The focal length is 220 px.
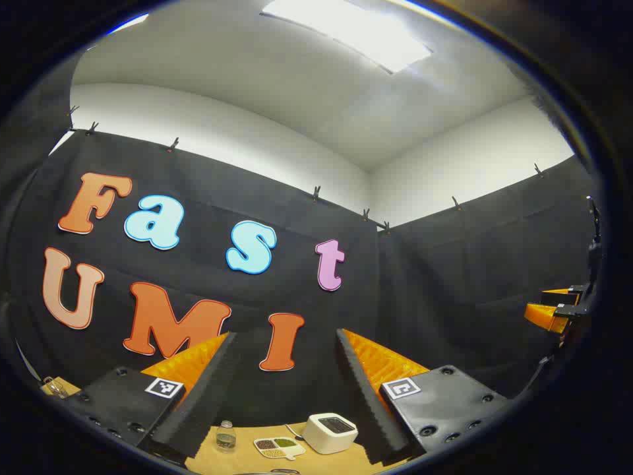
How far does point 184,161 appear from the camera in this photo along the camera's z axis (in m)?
0.689

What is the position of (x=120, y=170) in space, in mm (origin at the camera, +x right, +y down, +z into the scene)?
(-745, -311, 511)

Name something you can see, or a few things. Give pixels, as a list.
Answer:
- small clear jar (224, 435)
- dark top panel (337, 425)

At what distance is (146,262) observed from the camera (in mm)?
490

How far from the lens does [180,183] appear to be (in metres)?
0.666

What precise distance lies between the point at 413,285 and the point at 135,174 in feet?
4.202

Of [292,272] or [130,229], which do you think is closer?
[130,229]

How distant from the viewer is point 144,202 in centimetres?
54.7

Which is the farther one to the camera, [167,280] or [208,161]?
[208,161]

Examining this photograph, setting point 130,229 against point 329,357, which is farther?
point 329,357

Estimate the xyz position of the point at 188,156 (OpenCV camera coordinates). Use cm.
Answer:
(-52.0, -39.7, 70.1)

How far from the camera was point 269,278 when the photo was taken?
2.369ft

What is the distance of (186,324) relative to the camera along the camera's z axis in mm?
494

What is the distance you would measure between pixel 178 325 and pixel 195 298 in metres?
0.116

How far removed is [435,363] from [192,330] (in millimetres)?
1054

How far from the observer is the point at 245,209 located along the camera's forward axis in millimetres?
759

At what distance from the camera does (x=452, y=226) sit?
38.77 inches

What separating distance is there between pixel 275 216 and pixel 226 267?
30.0 cm
